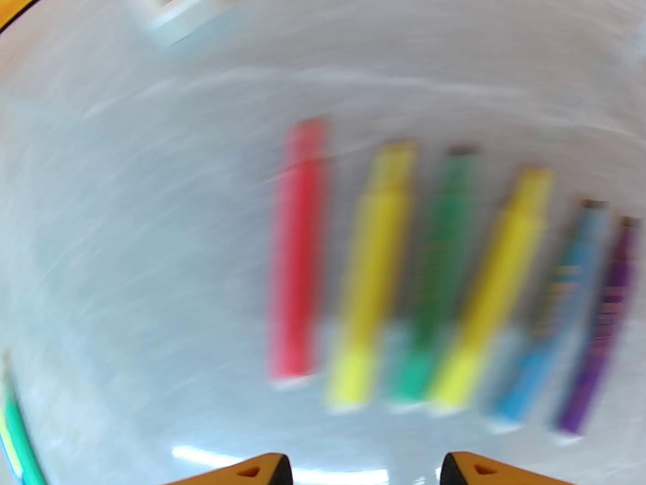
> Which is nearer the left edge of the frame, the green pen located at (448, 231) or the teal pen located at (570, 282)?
the green pen
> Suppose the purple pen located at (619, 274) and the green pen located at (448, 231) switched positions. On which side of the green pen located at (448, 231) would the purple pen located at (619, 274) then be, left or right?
left
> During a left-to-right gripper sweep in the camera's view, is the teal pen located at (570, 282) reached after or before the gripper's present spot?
after
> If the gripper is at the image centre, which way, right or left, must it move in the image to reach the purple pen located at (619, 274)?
right
